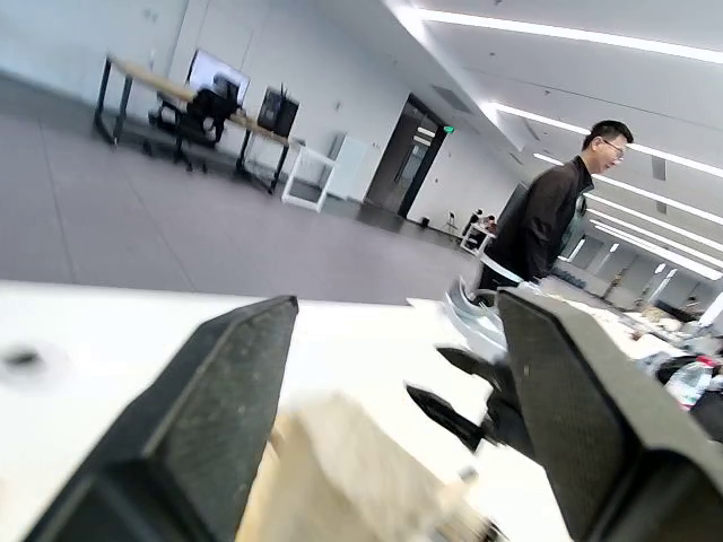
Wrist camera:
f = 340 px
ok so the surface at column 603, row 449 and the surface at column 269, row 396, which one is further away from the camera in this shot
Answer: the surface at column 269, row 396
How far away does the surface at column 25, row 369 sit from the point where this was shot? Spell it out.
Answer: thirty-two centimetres
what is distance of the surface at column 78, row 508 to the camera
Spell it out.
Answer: four centimetres
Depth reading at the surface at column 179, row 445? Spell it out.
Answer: five centimetres
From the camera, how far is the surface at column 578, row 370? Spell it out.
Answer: six centimetres
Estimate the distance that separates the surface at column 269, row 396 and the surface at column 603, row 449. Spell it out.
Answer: seven centimetres
